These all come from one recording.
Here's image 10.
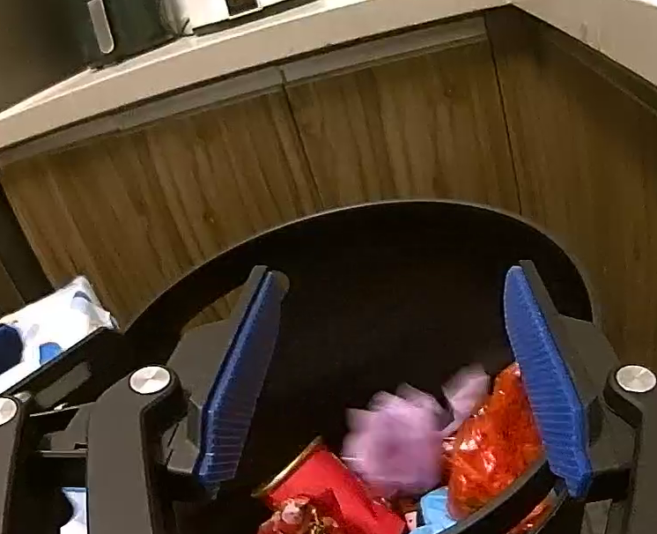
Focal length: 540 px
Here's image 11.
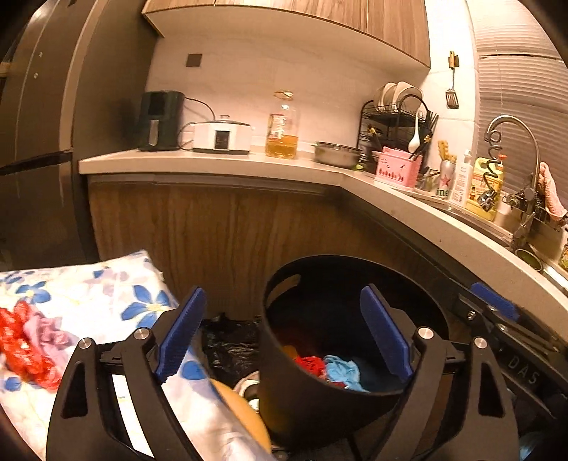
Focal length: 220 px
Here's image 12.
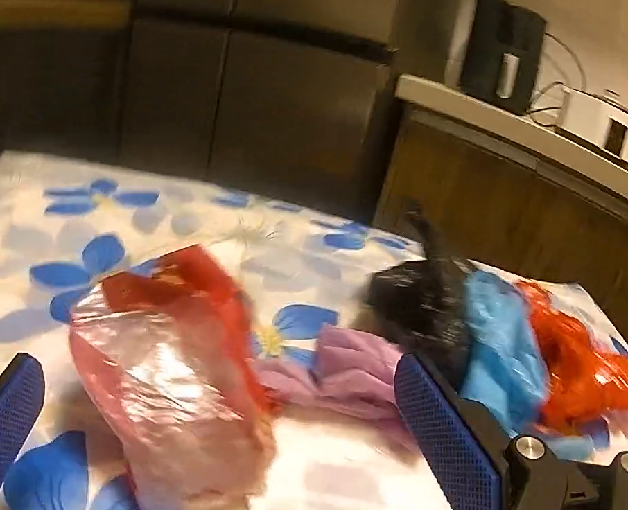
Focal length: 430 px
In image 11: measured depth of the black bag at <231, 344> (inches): 28.1
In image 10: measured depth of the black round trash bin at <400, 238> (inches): 12.0
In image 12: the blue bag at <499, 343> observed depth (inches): 8.3
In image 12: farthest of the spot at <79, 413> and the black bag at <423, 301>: black bag at <423, 301>
